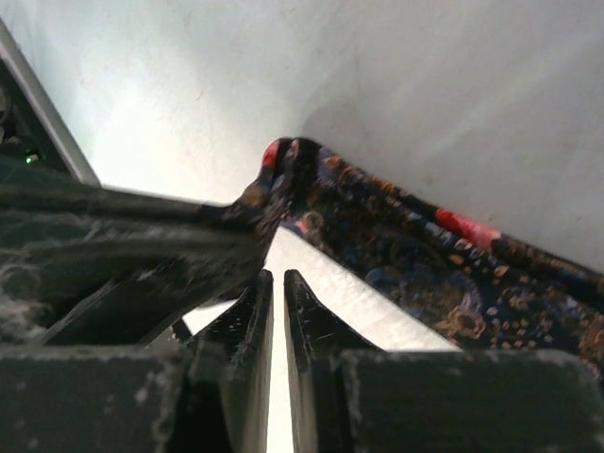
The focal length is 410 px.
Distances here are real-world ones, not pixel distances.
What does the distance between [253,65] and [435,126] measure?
74 mm

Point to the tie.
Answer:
(441, 255)

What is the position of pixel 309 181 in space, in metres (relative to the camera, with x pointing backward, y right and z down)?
(-0.146, 0.002, -0.016)

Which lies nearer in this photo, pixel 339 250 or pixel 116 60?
pixel 339 250

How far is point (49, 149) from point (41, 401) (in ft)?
0.980

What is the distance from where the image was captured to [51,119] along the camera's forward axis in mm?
278

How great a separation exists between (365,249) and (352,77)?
56 millimetres

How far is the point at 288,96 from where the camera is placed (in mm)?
148

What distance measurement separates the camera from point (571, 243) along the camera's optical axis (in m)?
0.107

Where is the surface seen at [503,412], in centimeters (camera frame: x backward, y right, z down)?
(-3.2, 1.5, 1.4)

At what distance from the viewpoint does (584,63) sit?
0.312 ft

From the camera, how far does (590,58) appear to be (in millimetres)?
94

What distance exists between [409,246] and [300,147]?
0.168ft

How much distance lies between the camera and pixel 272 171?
0.131 metres

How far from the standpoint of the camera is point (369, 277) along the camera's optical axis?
0.140 m

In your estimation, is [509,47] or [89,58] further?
[89,58]

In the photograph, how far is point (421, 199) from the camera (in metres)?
0.128

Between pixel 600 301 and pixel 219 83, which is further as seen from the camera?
pixel 219 83
